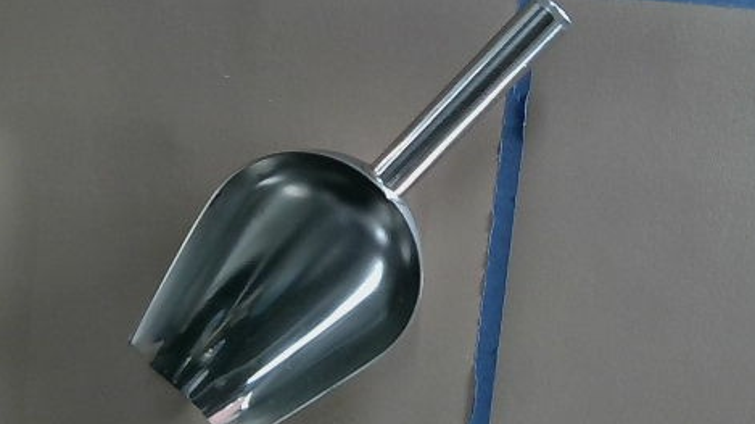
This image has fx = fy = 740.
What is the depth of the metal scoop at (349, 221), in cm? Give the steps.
Real size ≈ 23.6 cm
Edge pixels: (180, 391), (561, 10)
Apparent size = √((561 - 180)² + (391 - 10)²) = 539 px
Depth = focal length · real size / apparent size = 740 · 23.6 / 539 = 32.4 cm
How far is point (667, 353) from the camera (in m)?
0.340
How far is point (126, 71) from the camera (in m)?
0.349
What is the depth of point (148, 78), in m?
0.348
